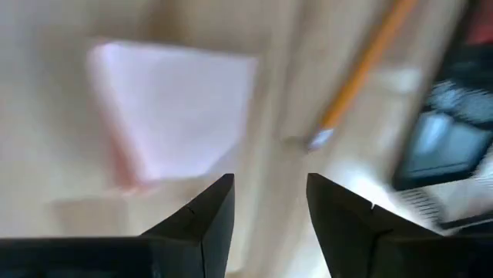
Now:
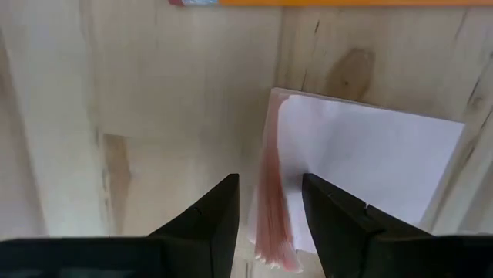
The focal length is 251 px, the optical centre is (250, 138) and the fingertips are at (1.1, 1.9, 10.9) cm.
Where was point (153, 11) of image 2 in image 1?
out of view
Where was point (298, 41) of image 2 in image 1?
out of view
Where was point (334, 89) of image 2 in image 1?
[148, 29]
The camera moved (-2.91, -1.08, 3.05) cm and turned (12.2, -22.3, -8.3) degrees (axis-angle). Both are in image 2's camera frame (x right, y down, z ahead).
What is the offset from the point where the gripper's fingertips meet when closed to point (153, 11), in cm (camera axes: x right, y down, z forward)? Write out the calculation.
Same point in image 1: out of view, so can't triangulate
Depth by eye ≈ 10.2 cm
Right of the camera = (x - centre x) × depth / focal length = (153 - 250) × 10.2 / 251 = -3.9 cm
Down from the camera = (y - centre y) × depth / focal length = (11 - 138) × 10.2 / 251 = -5.2 cm
From the fingertips = (right, down, depth) - fingertips = (-3.9, -5.2, 10.2) - (1.1, 1.9, 10.9) = (-5.0, -7.1, -0.7) cm
Is that point where the fingertips would close? no
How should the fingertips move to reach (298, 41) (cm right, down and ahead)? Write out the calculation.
Same point in image 1: out of view, so can't triangulate
Depth by eye ≈ 9.9 cm
Right of the camera = (x - centre x) × depth / focal length = (298 - 250) × 9.9 / 251 = 1.9 cm
Down from the camera = (y - centre y) × depth / focal length = (41 - 138) × 9.9 / 251 = -3.8 cm
From the fingertips = (right, down, depth) - fingertips = (1.9, -3.8, 9.9) - (1.1, 1.9, 10.9) = (0.8, -5.7, -1.0) cm
Is that point where the fingertips would close? no
